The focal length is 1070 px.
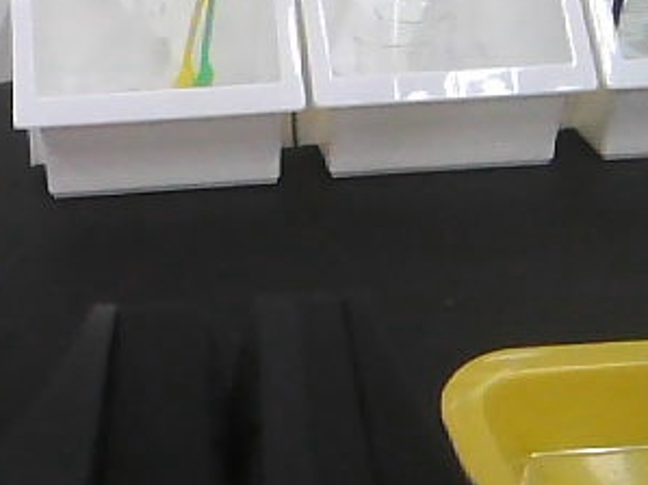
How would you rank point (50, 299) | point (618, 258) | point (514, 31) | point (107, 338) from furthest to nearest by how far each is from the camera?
point (514, 31), point (618, 258), point (50, 299), point (107, 338)

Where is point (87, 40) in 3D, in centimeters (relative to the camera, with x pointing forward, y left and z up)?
(68.9, 15.6, 13.3)

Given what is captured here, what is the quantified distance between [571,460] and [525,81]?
241mm

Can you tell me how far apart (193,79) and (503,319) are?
28.8 cm

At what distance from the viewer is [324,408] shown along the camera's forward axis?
93mm

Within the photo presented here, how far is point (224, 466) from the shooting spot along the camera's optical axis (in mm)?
90

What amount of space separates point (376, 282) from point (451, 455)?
1.399 feet

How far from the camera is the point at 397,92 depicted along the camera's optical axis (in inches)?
22.48

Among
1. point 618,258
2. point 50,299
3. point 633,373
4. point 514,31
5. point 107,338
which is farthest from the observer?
point 514,31

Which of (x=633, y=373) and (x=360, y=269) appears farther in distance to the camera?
(x=360, y=269)

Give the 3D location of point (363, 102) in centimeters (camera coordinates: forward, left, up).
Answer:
(56.9, -2.1, 7.4)

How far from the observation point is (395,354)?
18.37 inches

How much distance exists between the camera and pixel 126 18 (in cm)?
73.6

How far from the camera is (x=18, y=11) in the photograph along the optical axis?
55.6 cm

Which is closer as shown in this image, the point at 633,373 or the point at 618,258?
the point at 633,373

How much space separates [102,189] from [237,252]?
0.331 feet

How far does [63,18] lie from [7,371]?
27.1 centimetres

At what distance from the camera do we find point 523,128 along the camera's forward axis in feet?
2.016

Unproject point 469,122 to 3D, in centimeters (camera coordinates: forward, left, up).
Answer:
(60.4, -8.1, 6.7)

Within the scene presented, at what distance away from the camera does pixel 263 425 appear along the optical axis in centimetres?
9.0

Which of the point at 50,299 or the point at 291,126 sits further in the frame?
the point at 291,126

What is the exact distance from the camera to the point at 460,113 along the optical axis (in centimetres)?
60.0
